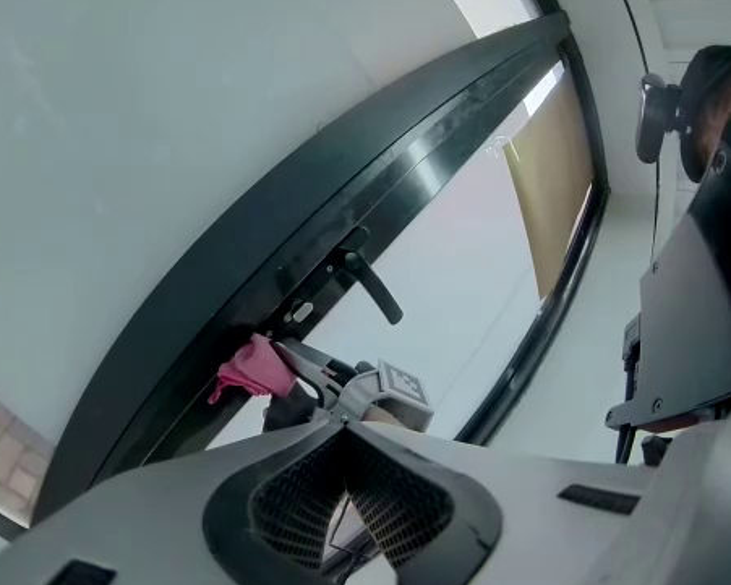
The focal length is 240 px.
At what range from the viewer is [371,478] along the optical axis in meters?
0.08

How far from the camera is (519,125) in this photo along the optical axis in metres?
0.50

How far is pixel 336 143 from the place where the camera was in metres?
0.27

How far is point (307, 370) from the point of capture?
0.906 feet

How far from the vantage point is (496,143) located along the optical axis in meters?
0.47

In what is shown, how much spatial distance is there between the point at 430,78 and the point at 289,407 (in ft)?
1.67

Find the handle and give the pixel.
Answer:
[370, 282]

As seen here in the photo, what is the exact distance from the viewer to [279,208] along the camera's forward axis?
0.25m

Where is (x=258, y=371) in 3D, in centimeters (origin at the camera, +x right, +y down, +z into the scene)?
(-12.5, 9.4, 26.6)

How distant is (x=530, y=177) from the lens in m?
0.56

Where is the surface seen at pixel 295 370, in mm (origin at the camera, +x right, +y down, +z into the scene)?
(-83, 94, 281)

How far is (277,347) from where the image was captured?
290 mm

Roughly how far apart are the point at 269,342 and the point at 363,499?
0.766 feet

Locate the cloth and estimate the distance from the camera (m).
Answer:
(253, 365), 0.264 m
